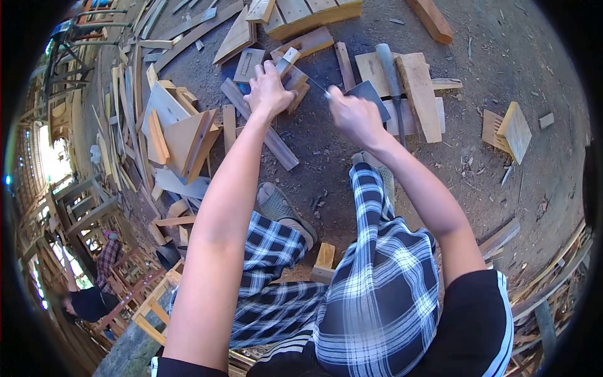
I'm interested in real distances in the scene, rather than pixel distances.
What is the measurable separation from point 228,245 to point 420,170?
298 mm

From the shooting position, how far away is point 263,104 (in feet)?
0.969

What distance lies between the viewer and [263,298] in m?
0.339

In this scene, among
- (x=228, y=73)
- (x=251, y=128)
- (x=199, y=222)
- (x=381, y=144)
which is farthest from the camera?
(x=228, y=73)

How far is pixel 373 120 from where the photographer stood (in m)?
0.308

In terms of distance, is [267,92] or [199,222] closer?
[199,222]

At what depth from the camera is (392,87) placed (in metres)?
0.324

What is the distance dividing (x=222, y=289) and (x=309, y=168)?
1.307ft

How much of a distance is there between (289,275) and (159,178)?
2.251 ft

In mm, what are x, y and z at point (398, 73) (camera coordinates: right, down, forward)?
(202, -244, 319)

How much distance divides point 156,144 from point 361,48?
0.582m

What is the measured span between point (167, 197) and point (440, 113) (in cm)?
107.2

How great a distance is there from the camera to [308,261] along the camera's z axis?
0.651m

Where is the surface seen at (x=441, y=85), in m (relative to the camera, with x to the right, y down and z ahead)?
(0.306, -0.231, 0.300)

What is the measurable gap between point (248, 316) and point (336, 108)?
41.1cm

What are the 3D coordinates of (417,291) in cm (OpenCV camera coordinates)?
(9.2, 8.2, 11.9)

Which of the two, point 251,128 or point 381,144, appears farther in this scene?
point 381,144

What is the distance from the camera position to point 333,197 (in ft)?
1.736

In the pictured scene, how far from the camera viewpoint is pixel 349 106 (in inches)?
11.94

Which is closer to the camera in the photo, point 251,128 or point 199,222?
point 199,222

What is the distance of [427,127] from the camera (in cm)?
31.1

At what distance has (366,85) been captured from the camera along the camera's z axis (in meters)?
0.353

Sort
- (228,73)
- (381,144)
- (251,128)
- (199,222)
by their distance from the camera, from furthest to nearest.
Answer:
(228,73), (381,144), (251,128), (199,222)
